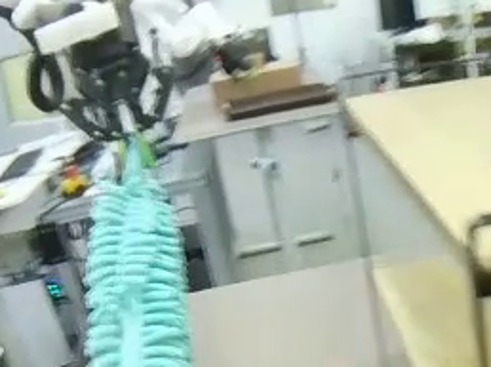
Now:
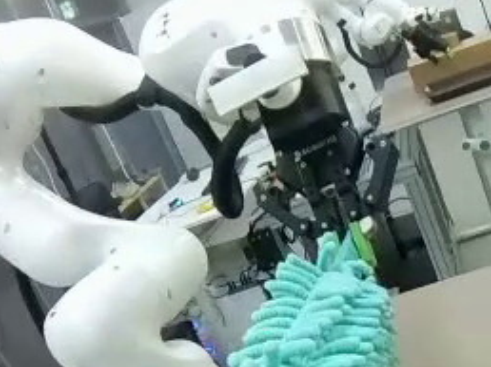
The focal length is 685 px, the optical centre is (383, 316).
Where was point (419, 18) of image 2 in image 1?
[229, 36]
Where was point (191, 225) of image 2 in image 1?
out of view
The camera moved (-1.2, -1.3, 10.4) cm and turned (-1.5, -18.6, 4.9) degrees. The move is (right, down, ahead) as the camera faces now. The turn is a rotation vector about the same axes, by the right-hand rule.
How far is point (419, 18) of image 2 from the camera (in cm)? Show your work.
Match in image 1: (229, 36)
Lens distortion: too large to triangulate
Estimated depth ≈ 220.2 cm
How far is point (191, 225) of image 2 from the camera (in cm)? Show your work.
Match in image 1: out of view, so can't triangulate
Estimated depth ≈ 224.3 cm
